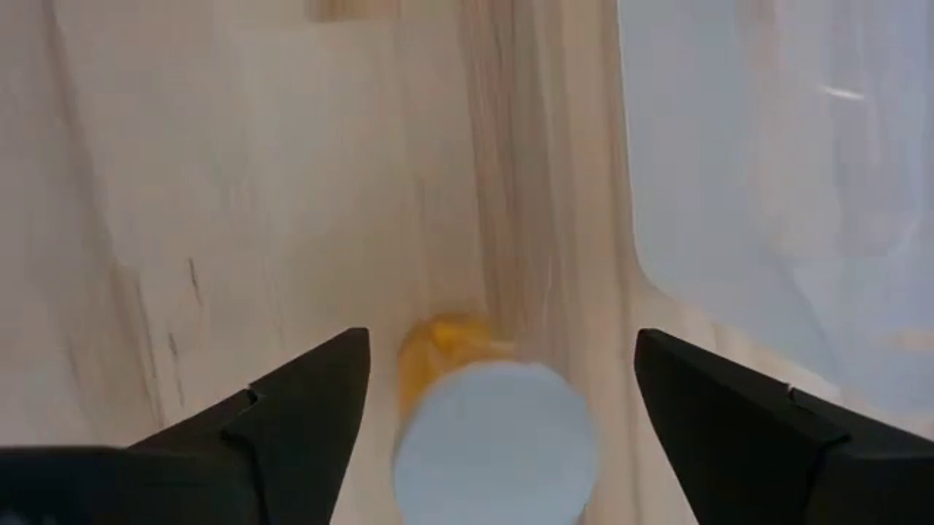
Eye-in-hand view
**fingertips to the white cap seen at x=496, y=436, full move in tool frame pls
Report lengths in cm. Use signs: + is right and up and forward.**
-0.5, 0.0, -3.0

